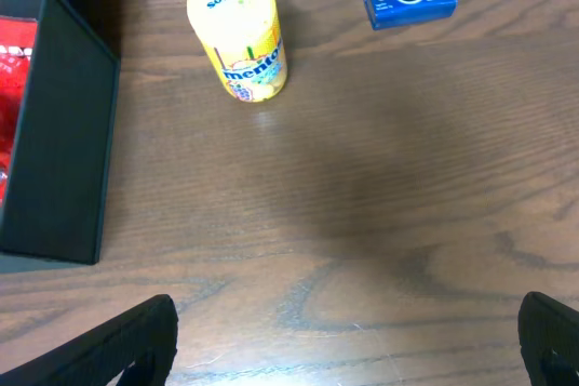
which way to nudge the arm for the bottle, left or right left
Project the fingertip-to-bottle vector onto the approach axis: how long is it? 16.9 cm
